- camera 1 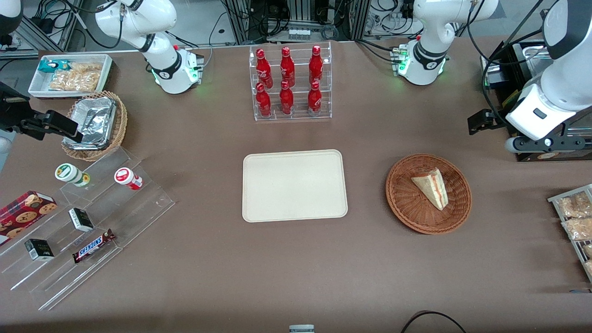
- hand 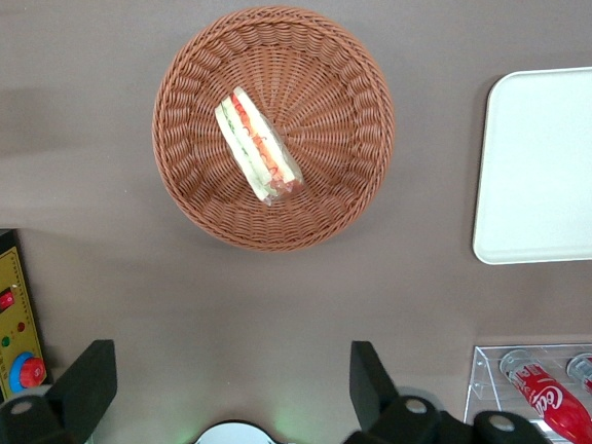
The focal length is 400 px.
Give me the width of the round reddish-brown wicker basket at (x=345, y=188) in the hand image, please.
11.4in.
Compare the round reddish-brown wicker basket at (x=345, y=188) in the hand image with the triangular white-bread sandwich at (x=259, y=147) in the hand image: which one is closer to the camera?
The triangular white-bread sandwich.
